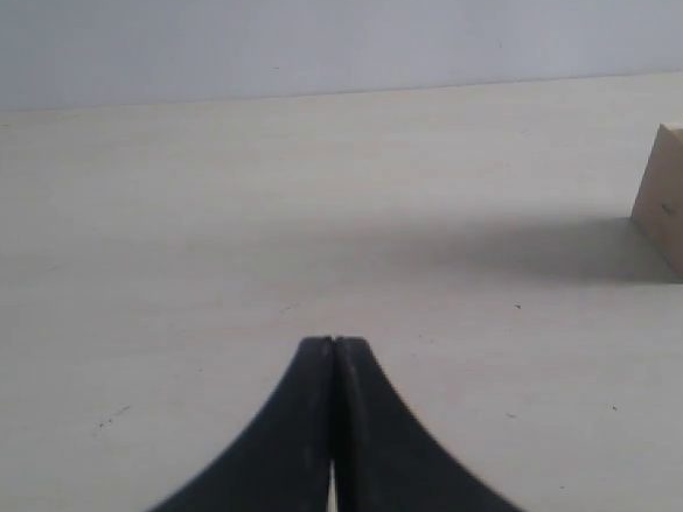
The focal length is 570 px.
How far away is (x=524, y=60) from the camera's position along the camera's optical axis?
25.58 inches

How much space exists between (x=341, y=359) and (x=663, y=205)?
37.9 centimetres

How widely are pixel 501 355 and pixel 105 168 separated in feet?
1.29

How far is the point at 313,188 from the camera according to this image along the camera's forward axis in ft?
1.63

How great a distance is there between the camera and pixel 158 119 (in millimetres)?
616

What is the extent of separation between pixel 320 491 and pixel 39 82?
2.228 ft

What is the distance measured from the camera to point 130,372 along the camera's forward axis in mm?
341

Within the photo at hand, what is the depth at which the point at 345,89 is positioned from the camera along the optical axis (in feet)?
2.15

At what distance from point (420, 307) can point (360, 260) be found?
0.205 ft

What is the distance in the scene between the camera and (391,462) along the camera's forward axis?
75 millimetres

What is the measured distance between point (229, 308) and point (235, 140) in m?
0.25

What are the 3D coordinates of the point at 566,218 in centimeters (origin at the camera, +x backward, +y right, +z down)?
(-45.0, 17.5, -2.9)

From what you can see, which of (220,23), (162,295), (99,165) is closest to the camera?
(162,295)

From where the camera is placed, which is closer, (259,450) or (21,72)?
(259,450)

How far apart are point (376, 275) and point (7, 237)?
293 mm

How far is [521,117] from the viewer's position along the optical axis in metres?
0.59

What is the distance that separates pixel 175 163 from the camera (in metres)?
0.54

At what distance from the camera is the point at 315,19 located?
1.970 ft

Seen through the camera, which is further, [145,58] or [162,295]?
[145,58]

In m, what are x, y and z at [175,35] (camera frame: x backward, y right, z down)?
(-0.600, -0.176, -0.234)

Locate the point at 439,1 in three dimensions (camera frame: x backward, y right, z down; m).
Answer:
(-0.599, 0.103, -0.269)

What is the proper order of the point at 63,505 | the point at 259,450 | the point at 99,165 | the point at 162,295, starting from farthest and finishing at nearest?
the point at 99,165
the point at 162,295
the point at 63,505
the point at 259,450

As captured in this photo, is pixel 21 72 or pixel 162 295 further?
pixel 21 72
